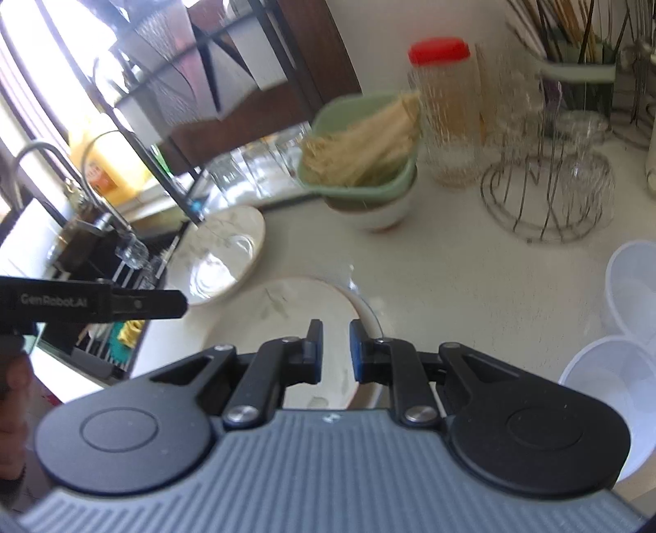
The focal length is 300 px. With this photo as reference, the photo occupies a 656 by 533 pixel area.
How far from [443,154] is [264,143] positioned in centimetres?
29.9

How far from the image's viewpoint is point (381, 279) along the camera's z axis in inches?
13.50

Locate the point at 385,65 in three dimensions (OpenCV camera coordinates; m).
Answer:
(0.089, -0.314, 0.435)

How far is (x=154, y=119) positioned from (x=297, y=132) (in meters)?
0.241

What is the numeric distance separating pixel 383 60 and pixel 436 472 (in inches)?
20.94

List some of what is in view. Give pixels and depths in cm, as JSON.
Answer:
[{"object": "yellow bottle", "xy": [107, 168], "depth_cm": 66.7}]

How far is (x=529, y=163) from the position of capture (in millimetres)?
361

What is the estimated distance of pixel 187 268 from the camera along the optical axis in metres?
0.470

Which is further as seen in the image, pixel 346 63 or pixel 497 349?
pixel 346 63

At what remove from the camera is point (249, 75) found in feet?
1.148

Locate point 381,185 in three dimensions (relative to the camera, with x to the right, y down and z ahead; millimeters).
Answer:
(52, -71, 315)

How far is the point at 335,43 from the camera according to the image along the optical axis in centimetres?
37.0

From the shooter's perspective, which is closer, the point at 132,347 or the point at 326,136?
the point at 326,136

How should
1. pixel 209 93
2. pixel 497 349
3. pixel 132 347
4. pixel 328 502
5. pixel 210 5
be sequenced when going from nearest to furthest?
1. pixel 328 502
2. pixel 497 349
3. pixel 210 5
4. pixel 209 93
5. pixel 132 347

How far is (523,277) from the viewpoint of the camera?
275 millimetres

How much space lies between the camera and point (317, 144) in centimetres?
35.0

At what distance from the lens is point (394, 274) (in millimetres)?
341

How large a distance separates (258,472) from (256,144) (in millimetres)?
523
